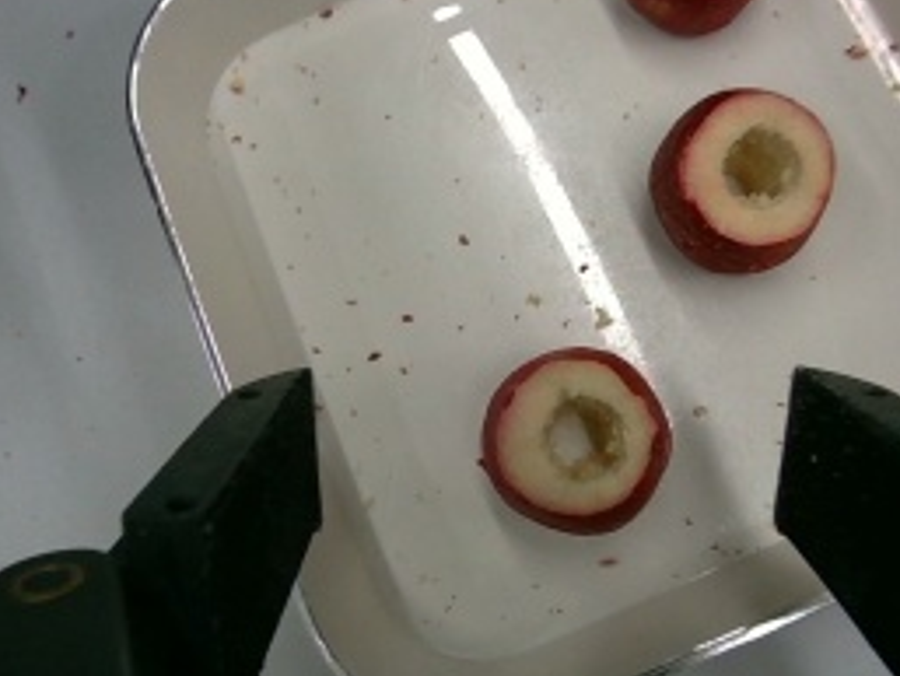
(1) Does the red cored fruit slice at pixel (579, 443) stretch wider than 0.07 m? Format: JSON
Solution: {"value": false}
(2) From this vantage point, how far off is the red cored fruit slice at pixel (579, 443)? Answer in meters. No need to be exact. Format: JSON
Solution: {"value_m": 0.14}
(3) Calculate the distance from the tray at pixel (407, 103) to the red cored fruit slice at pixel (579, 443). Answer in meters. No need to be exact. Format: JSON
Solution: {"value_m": 0.08}
